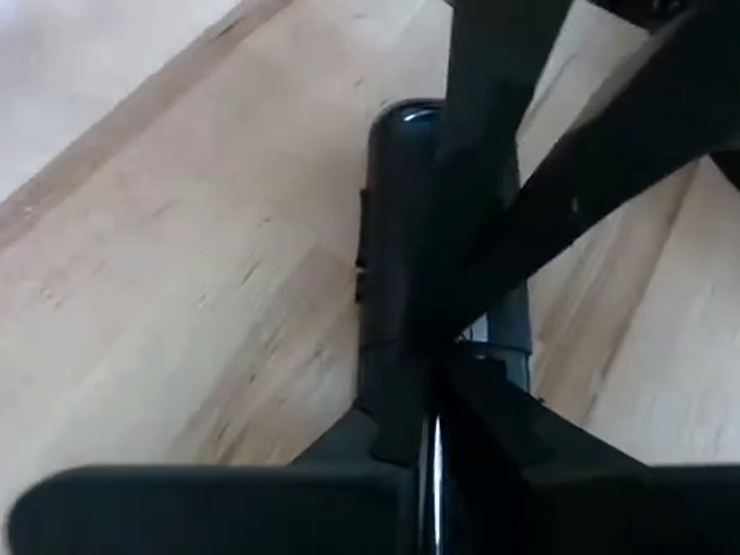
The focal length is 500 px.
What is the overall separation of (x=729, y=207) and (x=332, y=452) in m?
0.139

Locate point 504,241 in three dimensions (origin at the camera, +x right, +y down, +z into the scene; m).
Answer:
(0.021, -0.006, 0.079)

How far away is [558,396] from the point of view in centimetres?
11.0

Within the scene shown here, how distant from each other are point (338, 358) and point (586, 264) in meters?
0.066

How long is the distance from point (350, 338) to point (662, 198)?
95 mm

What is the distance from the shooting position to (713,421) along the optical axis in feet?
0.372

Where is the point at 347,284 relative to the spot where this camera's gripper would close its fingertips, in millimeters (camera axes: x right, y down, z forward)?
(-20, -19, 9)

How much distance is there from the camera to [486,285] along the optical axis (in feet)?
0.286

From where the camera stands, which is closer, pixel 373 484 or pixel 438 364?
pixel 373 484

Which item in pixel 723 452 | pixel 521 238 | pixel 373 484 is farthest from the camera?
pixel 723 452

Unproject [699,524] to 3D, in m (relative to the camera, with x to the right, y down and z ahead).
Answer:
(0.024, 0.018, 0.034)

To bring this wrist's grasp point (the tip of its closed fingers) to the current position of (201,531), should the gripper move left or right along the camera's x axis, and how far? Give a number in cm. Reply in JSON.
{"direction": "left", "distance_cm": 2.6}

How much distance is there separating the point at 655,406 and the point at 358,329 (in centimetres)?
7.2

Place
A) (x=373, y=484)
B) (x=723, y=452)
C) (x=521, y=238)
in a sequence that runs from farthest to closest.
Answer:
(x=723, y=452) > (x=521, y=238) > (x=373, y=484)

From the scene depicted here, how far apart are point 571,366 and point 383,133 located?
6.9 cm

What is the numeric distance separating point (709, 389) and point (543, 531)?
0.092m

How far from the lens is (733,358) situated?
0.394 ft

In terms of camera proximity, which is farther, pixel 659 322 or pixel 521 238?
pixel 659 322

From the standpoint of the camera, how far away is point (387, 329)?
10.4 centimetres

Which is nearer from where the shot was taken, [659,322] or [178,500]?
[178,500]

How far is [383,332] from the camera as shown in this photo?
10.4 centimetres

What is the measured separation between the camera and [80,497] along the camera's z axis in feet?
0.115

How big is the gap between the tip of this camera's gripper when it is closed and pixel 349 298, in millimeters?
26

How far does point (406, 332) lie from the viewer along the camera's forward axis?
4.04 inches

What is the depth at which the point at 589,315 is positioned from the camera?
118 mm

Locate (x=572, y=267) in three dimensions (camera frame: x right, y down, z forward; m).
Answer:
(0.050, -0.002, 0.122)
